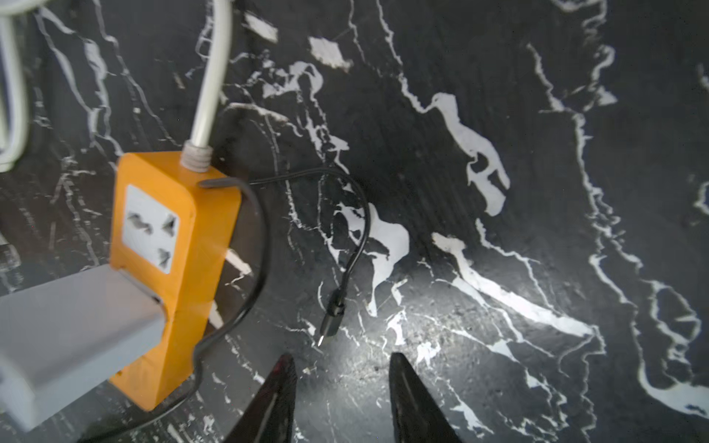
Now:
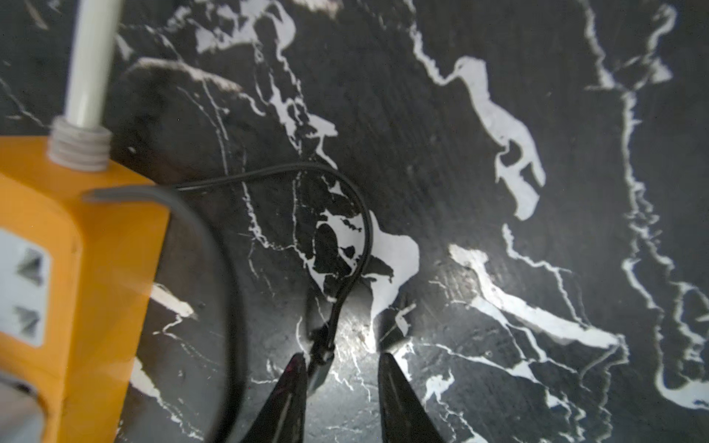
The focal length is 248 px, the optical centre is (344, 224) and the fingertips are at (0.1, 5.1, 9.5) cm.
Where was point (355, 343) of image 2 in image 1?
[360, 306]
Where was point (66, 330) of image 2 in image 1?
[181, 266]
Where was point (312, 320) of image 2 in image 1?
[329, 285]
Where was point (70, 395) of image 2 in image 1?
[178, 310]
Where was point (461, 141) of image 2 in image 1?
[439, 154]
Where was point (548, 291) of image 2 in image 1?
[520, 278]
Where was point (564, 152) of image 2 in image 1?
[525, 162]
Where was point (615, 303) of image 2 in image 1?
[586, 295]
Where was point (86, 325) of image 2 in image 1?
[191, 266]
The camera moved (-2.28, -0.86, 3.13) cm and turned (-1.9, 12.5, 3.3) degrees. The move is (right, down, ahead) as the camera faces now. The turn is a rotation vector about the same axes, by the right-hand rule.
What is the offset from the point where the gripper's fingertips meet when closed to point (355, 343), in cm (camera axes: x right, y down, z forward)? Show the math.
Match in image 1: (360, 306)
Lens distortion: small
Corrected for the turn = (360, 306) rotated by (1.9, -12.5, -3.3) degrees = (310, 298)
Parallax in x = 310 - 355 = -45 px
Pixels from centre = 310 - 344 = -34 px
Depth = (focal length * move right - pixels from centre * move ahead) / parallax = (248 * (-2.28) - (-34) * 3.13) / (-45) = (-565.44 - (-106.42)) / (-45) = -459.02 / (-45) = 10.2 cm
Right of the camera ≈ 0.5 cm
Down from the camera ≈ 4.6 cm
Offset = (right, down, depth) - fingertips = (0.5, 4.6, 10.2) - (0.1, 5.1, 9.5) = (0.4, -0.5, 0.7) cm
Is that point where the fingertips would close? maybe
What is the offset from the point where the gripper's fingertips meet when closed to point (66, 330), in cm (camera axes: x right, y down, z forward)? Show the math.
Match in image 1: (181, 266)
Lens distortion: small
Corrected for the turn = (181, 266) rotated by (1.9, -12.5, -3.3) degrees = (94, 278)
Parallax in y = 278 - 330 = -52 px
Pixels from centre = 278 - 224 = 54 px
Depth = (focal length * move down - pixels from centre * move ahead) / parallax = (248 * (-0.86) - 54 * 3.13) / (-52) = (-213.28 - 169.02) / (-52) = -382.3 / (-52) = 7.4 cm
Right of the camera ≈ -8.4 cm
Down from the camera ≈ 2.9 cm
Offset = (right, down, depth) - fingertips = (-8.4, 2.9, 7.4) - (0.1, 5.1, 9.5) = (-8.5, -2.2, -2.1) cm
Is that point where the fingertips would close? no
